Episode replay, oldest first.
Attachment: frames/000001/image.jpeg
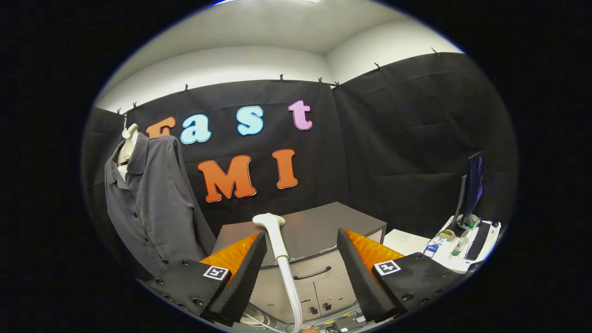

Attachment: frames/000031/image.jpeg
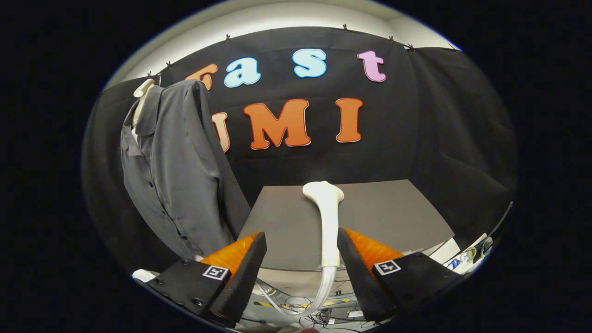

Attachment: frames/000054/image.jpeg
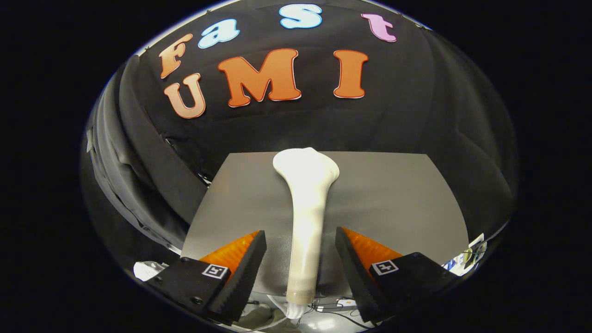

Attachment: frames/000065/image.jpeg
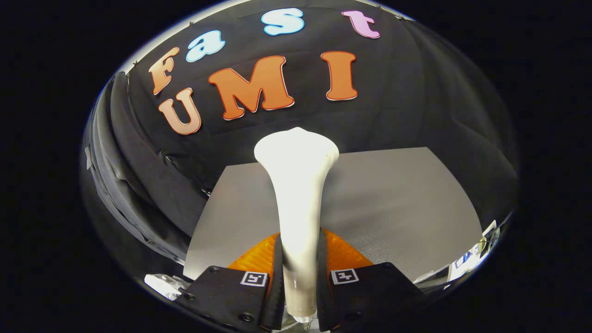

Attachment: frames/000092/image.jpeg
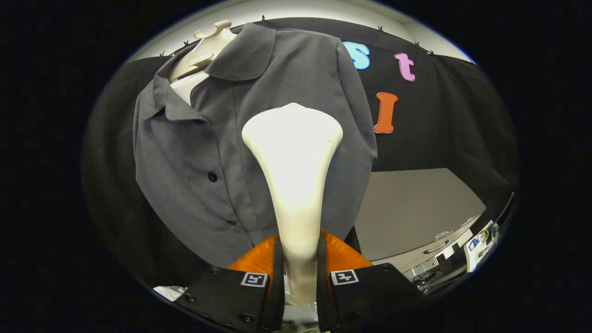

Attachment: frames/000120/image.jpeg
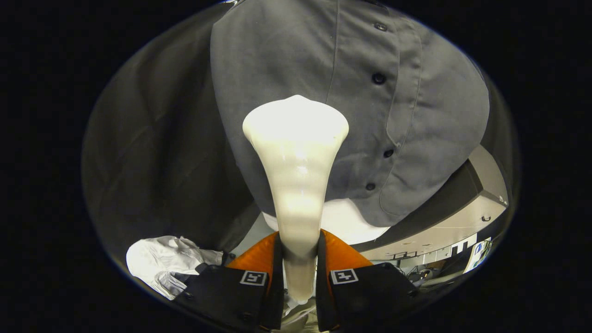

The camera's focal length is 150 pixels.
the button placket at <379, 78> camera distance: 111 millimetres
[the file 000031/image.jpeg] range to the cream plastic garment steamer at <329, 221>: 303 millimetres
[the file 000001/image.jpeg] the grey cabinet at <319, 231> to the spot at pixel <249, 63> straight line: 1732 millimetres
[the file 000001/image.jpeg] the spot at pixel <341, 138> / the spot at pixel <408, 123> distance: 672 millimetres
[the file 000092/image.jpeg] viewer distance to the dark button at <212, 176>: 192 millimetres
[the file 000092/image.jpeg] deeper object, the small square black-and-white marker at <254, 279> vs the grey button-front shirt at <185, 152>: The grey button-front shirt
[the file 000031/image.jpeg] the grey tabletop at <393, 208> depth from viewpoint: 346 millimetres
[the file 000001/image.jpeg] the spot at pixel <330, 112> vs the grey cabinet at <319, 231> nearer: The grey cabinet at <319, 231>
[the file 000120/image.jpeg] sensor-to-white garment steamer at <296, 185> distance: 118 millimetres
